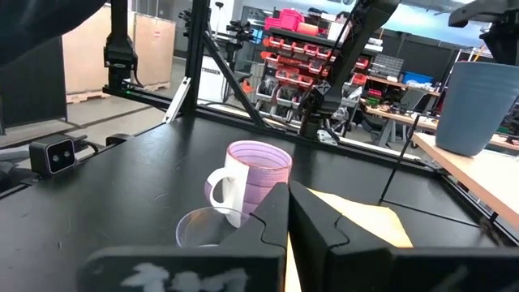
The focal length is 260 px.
How far must the fingertips go to be at the dark blue handleless tumbler @ (483, 83)? 369 millimeters.
How far must the fingertips go to be at the mug @ (256, 169)? 198 millimeters.
